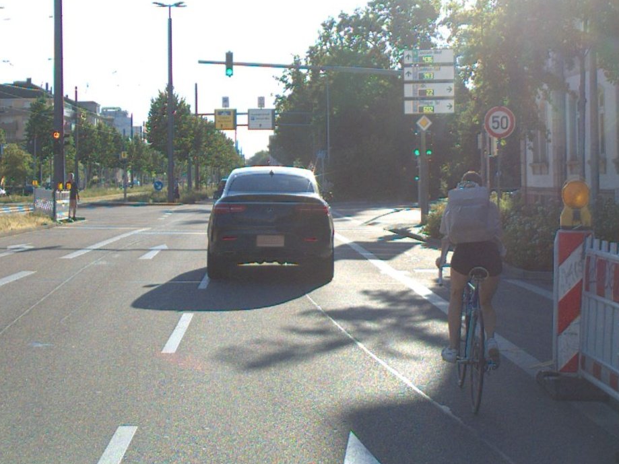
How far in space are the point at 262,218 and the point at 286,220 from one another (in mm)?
368

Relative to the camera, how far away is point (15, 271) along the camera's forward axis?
60.0 ft

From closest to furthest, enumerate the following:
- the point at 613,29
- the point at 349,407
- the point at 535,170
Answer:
the point at 349,407
the point at 613,29
the point at 535,170

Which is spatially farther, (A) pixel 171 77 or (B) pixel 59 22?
(A) pixel 171 77

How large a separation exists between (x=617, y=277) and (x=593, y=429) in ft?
3.52

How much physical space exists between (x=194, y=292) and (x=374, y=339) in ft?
15.9

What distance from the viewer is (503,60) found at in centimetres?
2739

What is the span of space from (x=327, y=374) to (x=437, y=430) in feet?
6.77

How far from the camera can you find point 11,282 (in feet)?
54.1

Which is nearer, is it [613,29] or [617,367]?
[617,367]

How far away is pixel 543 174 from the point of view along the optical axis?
38062 mm

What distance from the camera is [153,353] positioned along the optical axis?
996 cm

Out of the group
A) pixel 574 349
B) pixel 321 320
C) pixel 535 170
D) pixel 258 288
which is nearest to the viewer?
pixel 574 349

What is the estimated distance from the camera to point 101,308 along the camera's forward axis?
13.1 m

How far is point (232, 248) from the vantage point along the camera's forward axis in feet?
53.4

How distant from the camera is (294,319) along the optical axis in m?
12.4

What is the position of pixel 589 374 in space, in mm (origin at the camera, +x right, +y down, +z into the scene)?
(2059, 998, 8105)

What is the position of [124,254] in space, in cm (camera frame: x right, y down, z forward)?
(-386, 45, 2275)

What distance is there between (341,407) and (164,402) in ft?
3.99

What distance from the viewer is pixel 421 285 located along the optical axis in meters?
16.4

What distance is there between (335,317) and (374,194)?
6235 centimetres

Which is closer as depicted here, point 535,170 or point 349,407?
point 349,407

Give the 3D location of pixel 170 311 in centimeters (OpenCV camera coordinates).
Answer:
(-168, 90, 1308)
